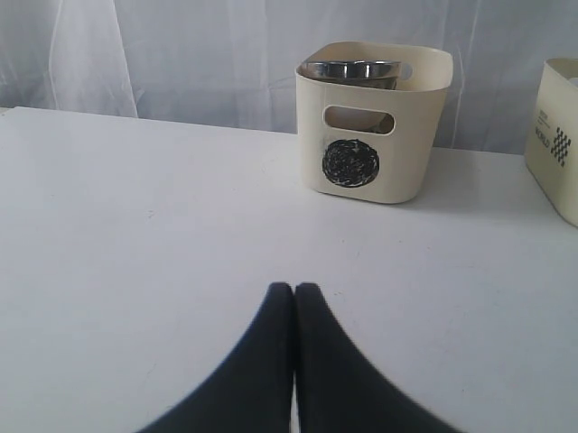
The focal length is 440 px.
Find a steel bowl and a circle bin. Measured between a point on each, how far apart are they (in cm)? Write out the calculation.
Steel bowl: pixel (349, 70), depth: about 69.2 cm
Circle bin: pixel (374, 122), depth: about 58.4 cm
Offset in the image plane: about 9.9 cm
Depth offset = 69.2 - 58.4 = 10.8 cm
Total distance = sqrt(offset in the image plane^2 + depth offset^2) = sqrt(9.9^2 + 10.8^2) = 14.7 cm
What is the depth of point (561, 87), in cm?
58.9
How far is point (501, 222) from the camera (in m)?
0.560
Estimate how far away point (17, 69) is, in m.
0.957
